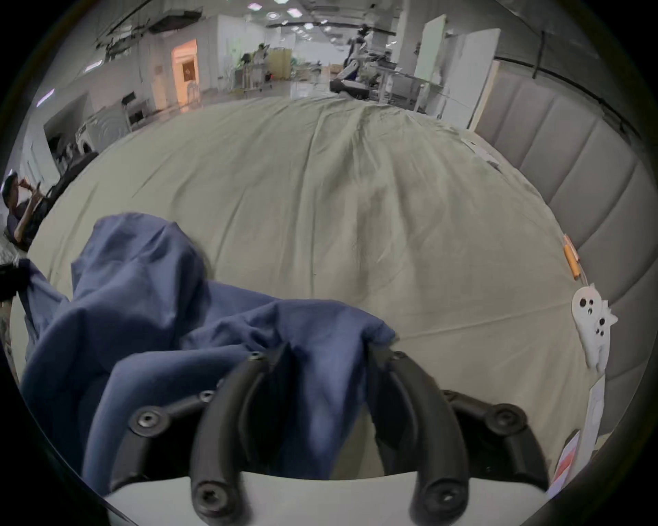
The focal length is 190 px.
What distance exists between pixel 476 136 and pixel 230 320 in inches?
34.50

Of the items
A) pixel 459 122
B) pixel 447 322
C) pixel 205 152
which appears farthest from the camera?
pixel 459 122

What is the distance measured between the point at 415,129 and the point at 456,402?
48.9 centimetres

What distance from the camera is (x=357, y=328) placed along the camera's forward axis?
10.3 cm

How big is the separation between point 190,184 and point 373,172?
216mm

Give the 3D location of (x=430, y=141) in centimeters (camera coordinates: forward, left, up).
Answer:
(31.4, -20.7, 25.1)

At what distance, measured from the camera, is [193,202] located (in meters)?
0.160

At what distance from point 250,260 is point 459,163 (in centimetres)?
36.9

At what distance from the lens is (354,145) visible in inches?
9.72

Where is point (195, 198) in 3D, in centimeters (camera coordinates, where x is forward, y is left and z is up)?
(16.4, 13.9, 6.7)

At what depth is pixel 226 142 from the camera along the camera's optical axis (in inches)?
9.55

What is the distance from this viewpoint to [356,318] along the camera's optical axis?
10.7cm

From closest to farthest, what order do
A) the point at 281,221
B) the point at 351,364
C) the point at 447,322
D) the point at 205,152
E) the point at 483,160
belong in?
the point at 351,364
the point at 447,322
the point at 281,221
the point at 205,152
the point at 483,160

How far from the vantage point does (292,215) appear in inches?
6.17

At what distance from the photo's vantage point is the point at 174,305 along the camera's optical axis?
0.097 meters

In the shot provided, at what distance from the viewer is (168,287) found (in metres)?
0.101

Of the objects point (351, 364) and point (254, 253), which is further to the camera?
point (254, 253)

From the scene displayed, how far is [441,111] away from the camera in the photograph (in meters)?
2.054

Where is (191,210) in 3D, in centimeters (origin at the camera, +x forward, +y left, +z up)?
(15.5, 13.4, 5.2)

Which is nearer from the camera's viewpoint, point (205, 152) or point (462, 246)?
point (462, 246)

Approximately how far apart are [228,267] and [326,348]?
0.086 m

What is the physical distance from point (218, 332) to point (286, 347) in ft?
0.137

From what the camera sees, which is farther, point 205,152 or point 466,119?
point 466,119
